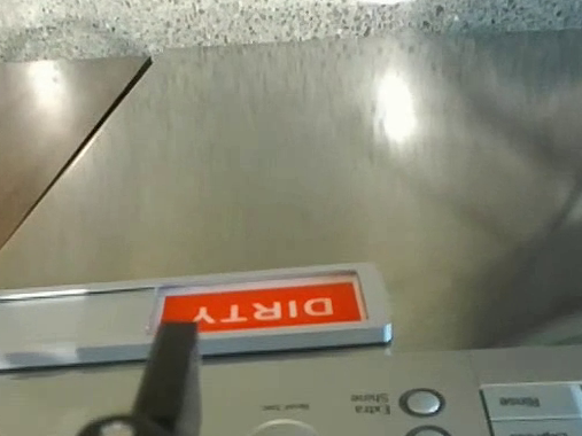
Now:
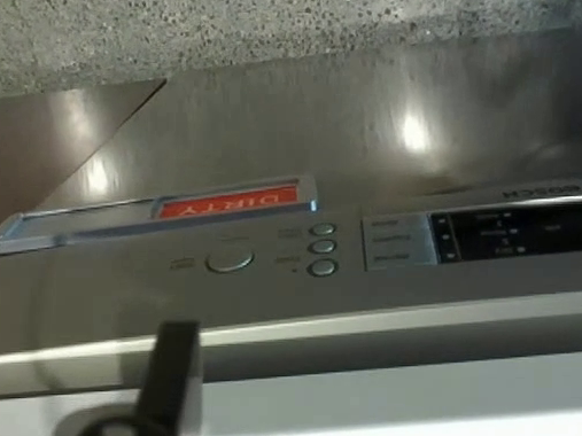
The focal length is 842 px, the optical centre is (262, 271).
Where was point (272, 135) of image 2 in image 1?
[294, 164]
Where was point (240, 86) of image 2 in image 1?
[241, 76]
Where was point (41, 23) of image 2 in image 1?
out of view
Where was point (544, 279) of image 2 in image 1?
out of view
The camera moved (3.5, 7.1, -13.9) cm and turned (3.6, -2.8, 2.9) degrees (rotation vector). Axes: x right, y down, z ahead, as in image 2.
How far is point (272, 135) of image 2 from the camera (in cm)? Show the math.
In image 1: (294, 164)
Lens distortion: small
Corrected for the turn = (294, 164) rotated by (-3.6, 2.8, -2.9) degrees = (331, 215)
Parallax in y = 215 - 135 = 80 px
Pixels from centre = 215 - 271 = -56 px
Depth = (focal length * move down - pixels from centre * move ahead) / parallax = (842 * 7.1 - (-56) * (-13.9)) / 80 = (5978.2 - 778.4) / 80 = 5199.8 / 80 = 65.0 cm
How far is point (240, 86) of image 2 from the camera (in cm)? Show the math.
In image 1: (241, 76)
Lens distortion: small
Corrected for the turn = (241, 76) rotated by (-3.6, 2.8, -2.9) degrees = (274, 131)
Parallax in y = 131 - 86 = 45 px
Pixels from centre = 131 - 271 = -140 px
Depth = (focal length * move down - pixels from centre * move ahead) / parallax = (842 * 7.1 - (-140) * (-13.9)) / 45 = (5978.2 - 1946) / 45 = 4032.2 / 45 = 89.6 cm
